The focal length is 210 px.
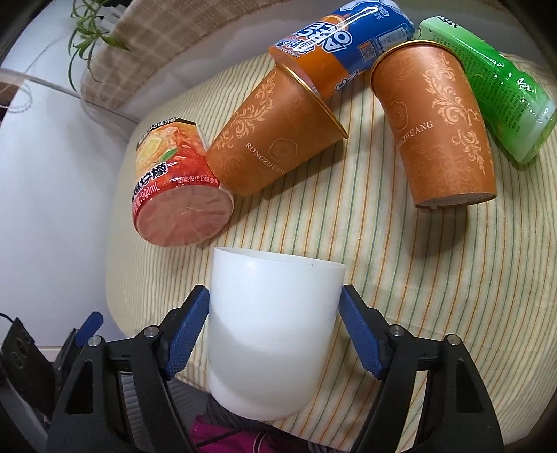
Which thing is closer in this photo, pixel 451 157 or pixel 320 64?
pixel 451 157

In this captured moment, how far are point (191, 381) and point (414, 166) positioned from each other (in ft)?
0.923

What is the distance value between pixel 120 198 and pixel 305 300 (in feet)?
1.409

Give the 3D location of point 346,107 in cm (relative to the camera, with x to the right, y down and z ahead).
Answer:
(5.9, -10.2, 14.7)

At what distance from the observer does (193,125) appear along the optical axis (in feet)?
0.563

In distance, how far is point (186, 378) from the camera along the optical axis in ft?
0.635

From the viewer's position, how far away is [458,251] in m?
0.097

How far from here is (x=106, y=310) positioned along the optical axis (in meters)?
0.393

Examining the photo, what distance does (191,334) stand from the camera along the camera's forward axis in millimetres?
85

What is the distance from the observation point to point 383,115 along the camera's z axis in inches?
5.16

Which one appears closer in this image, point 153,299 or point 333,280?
point 333,280

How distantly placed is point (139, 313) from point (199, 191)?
0.242 m

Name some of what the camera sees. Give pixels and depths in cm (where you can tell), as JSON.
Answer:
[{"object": "blue-labelled bottle", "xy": [348, 45]}, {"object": "white cup", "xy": [274, 320], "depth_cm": 8.4}, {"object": "green bottle", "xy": [494, 87]}]

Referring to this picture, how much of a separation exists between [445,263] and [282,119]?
0.428 ft

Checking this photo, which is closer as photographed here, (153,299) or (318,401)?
(318,401)

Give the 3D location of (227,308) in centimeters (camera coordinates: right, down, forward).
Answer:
(-2.1, 3.5, 9.0)

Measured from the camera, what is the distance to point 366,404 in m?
0.106

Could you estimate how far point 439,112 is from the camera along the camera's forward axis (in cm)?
6.4
